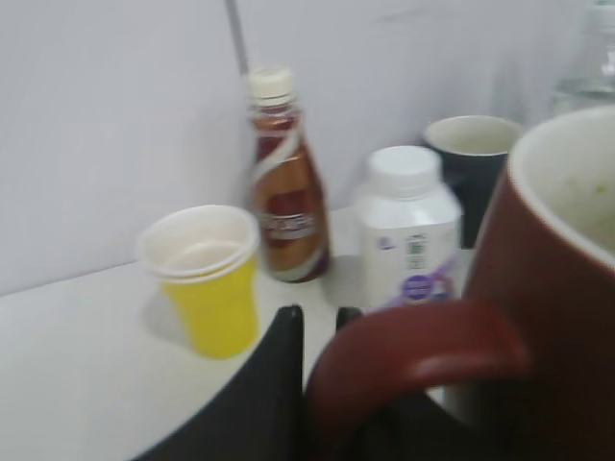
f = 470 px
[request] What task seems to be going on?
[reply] Handling items on a table
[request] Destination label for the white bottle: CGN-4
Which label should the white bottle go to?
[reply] CGN-4
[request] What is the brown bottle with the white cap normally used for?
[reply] Holding a sauce or syrup
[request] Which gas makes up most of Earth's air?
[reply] Nitrogen
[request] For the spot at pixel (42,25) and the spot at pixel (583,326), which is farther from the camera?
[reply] spot at pixel (42,25)
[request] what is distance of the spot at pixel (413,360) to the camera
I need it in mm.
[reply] 67
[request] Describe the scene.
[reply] A yellow container, a brown bottle with a white cap, a white bottle with a purple label and a dark cup stand on a white surface. A large pale cup-like object is close to the camera on the right, with a blurry dark red shape and dark gripper parts at the bottom. The background is a plain, light wall or panel.
